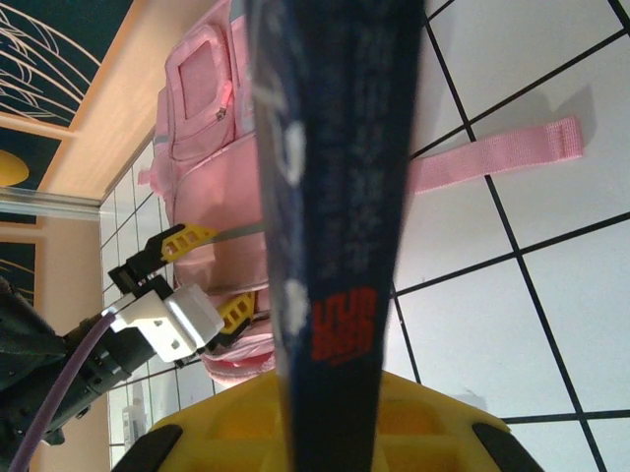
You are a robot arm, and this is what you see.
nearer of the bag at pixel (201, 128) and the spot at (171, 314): the spot at (171, 314)
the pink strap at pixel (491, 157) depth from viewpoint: 26.9 centimeters
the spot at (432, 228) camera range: 29.7 centimeters
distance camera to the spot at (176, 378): 56.8 centimeters
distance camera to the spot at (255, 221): 36.0 centimeters
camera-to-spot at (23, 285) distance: 79.6 centimeters
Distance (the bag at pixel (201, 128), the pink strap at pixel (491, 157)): 32.9 centimeters
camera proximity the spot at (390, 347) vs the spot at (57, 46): the spot at (390, 347)
